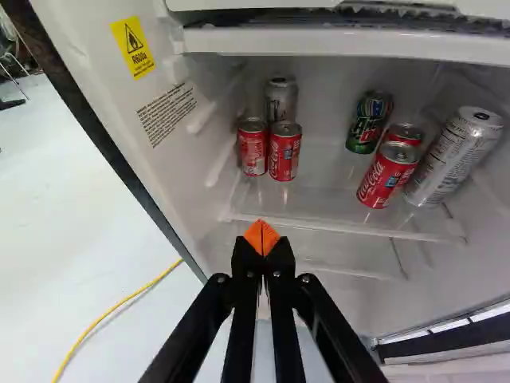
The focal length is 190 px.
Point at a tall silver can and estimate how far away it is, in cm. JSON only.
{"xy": [454, 155], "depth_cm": 25.7}
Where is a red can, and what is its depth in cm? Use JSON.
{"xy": [386, 174], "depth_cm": 27.8}
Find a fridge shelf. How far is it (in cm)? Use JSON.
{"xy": [334, 210], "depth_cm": 53.0}
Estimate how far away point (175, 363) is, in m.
0.081
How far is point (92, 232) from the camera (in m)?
0.752
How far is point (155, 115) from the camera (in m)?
0.160
